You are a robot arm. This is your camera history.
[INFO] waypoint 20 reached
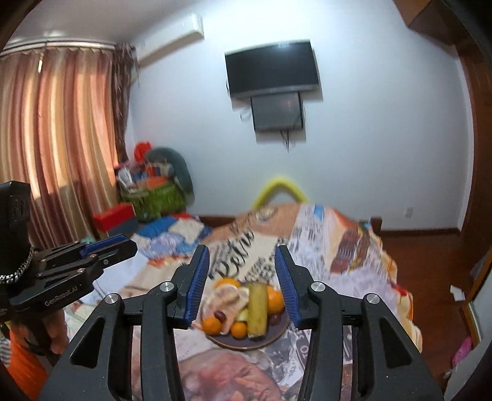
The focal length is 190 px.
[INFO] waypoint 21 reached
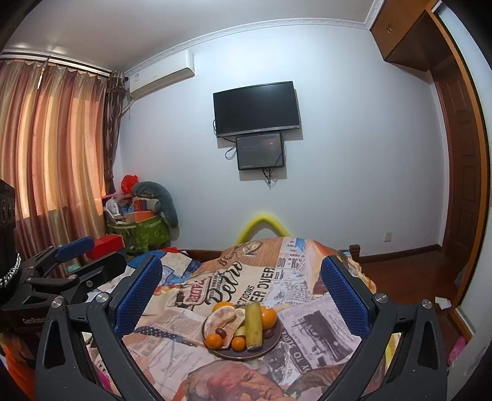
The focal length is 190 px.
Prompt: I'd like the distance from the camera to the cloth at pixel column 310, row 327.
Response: Its depth is about 37.4 centimetres.

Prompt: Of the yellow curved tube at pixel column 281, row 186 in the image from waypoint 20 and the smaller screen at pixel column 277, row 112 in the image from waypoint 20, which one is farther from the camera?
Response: That would be the yellow curved tube.

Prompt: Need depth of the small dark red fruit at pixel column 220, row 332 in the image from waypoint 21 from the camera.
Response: 35.4 centimetres from the camera.

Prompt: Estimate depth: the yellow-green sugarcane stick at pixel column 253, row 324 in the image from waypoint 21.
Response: Close to 34.9 centimetres.

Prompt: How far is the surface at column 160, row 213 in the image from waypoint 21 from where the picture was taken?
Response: It's roughly 180.8 centimetres from the lens.

